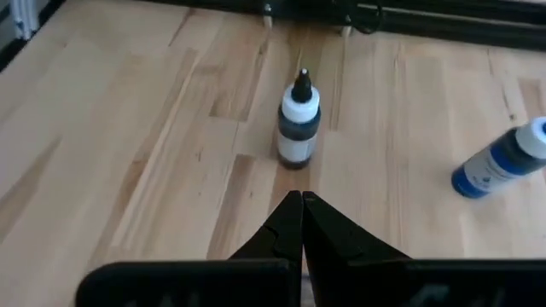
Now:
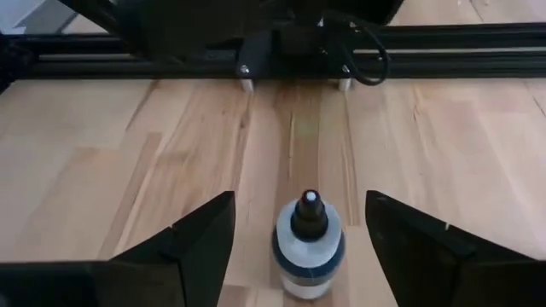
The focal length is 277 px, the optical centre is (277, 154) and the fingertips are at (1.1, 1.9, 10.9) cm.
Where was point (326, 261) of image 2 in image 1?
[309, 119]
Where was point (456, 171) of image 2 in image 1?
[414, 106]
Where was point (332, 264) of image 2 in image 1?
[313, 124]
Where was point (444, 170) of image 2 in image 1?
[405, 103]
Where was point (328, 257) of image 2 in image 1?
[310, 117]
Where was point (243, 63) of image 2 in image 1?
[267, 2]
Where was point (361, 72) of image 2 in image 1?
[360, 22]
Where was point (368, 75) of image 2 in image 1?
[364, 25]
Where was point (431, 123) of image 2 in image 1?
[405, 70]
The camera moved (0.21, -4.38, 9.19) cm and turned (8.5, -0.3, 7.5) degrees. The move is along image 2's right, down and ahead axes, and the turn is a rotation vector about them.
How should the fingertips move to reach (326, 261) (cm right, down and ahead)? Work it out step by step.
In image 1: (309, 119)
Lens distortion: small
With the camera's turn undone = (309, 119) rotated by (-8.5, 0.3, -7.5) degrees = (308, 156)
Disparity in y = 156 - 261 = -105 px
Pixels from centre = 156 - 154 = 2 px
Depth = (focal length * move down - pixels from centre * move ahead) / disparity = (277 * (-4.38) - 2 * 9.19) / (-105) = (-1213.26 - 18.38) / (-105) = -1231.64 / (-105) = 11.7 cm
Right of the camera = (x - centre x) * depth / focal length = (326 - 277) * 11.7 / 277 = 2.1 cm
Down from the camera = (y - centre y) * depth / focal length = (261 - 154) * 11.7 / 277 = 4.5 cm
Offset = (right, down, depth) - fingertips = (2.1, 4.5, 11.7) - (1.1, 1.9, 10.9) = (1.0, 2.6, 0.8) cm
Between the fingers? no
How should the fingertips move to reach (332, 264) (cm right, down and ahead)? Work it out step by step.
In image 1: (313, 124)
Lens distortion: small
With the camera's turn undone = (313, 124) rotated by (-8.5, 0.3, -7.5) degrees = (313, 161)
Disparity in y = 161 - 264 = -103 px
Pixels from centre = 161 - 154 = 7 px
Depth = (focal length * move down - pixels from centre * move ahead) / disparity = (277 * (-4.38) - 7 * 9.19) / (-103) = (-1213.26 - 64.33) / (-103) = -1277.59 / (-103) = 12.4 cm
Right of the camera = (x - centre x) * depth / focal length = (332 - 277) * 12.4 / 277 = 2.5 cm
Down from the camera = (y - centre y) * depth / focal length = (264 - 154) * 12.4 / 277 = 4.9 cm
Offset = (right, down, depth) - fingertips = (2.5, 4.9, 12.4) - (1.1, 1.9, 10.9) = (1.4, 3.0, 1.5) cm
Between the fingers? no
